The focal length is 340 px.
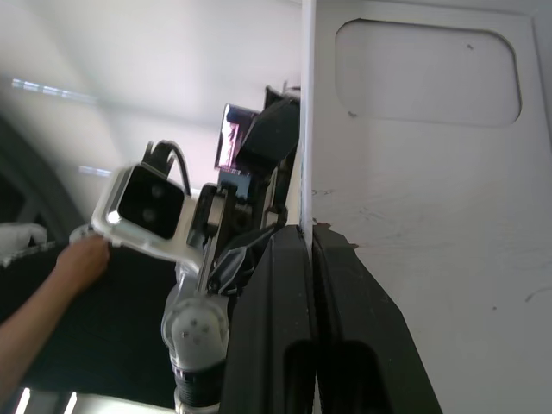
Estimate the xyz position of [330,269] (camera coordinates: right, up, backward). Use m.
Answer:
(0.012, -0.013, -0.071)

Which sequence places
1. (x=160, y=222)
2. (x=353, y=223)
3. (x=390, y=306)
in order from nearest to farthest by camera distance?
(x=390, y=306) < (x=353, y=223) < (x=160, y=222)

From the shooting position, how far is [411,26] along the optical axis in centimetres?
14.7

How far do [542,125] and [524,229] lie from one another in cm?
4.7

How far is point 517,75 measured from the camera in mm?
144

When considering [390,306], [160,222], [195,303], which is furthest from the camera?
[195,303]

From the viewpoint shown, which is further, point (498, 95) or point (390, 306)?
point (498, 95)

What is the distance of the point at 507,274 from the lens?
0.390ft

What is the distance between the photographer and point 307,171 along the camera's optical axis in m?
0.092

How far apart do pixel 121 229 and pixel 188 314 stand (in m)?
0.119

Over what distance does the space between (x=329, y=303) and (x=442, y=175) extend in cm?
8.5

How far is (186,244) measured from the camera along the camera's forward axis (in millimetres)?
217

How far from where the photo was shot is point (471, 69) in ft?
0.473

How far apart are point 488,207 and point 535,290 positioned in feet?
0.107

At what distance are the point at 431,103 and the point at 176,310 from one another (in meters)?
0.242

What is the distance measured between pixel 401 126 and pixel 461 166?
0.027 m

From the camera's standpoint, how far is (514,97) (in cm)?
14.2

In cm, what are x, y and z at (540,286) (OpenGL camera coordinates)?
(9.5, -2.8, -11.9)

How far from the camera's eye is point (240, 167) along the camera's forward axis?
244mm

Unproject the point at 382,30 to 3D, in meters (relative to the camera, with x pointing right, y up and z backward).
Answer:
(0.047, 0.075, -0.143)

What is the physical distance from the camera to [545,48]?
0.146 m

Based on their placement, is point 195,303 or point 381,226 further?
point 195,303
